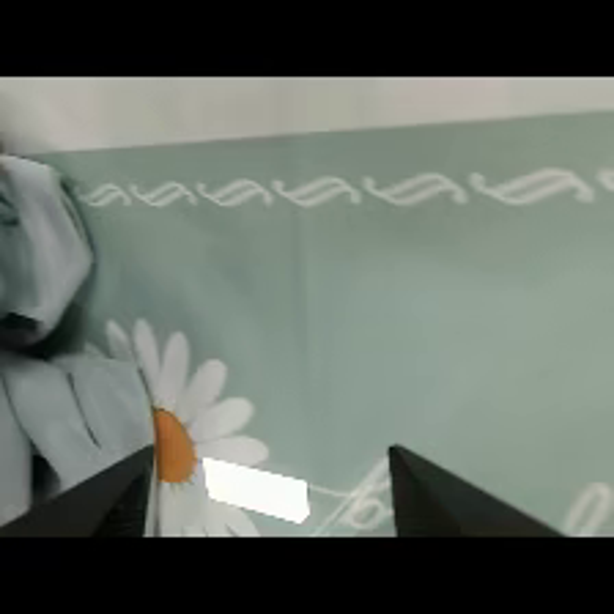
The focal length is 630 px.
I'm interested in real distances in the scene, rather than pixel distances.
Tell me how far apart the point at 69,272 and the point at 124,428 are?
0.083 m

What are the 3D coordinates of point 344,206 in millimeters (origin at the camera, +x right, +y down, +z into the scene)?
(27, -48, 222)

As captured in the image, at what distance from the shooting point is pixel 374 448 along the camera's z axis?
9.69 inches

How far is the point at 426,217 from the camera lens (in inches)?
8.18

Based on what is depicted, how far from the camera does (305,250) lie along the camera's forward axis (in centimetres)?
23.6

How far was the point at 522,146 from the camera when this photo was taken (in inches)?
7.32

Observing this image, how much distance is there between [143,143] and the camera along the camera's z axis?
260 millimetres

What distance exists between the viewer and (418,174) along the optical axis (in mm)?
205

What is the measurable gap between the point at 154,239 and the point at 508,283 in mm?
148

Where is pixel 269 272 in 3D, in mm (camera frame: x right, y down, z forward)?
(1, -27, 248)

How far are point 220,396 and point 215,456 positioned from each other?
0.032 m

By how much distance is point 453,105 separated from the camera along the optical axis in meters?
0.192

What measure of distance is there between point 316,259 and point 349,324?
28mm

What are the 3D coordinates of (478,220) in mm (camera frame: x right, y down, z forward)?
(67, -38, 200)

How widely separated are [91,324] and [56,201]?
62mm

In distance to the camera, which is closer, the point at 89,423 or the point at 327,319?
the point at 327,319

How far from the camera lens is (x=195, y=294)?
271 millimetres

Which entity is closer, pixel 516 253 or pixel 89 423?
pixel 516 253

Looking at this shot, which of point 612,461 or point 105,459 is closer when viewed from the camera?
point 612,461

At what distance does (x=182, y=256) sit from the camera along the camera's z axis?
269 millimetres

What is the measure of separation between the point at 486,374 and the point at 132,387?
170mm
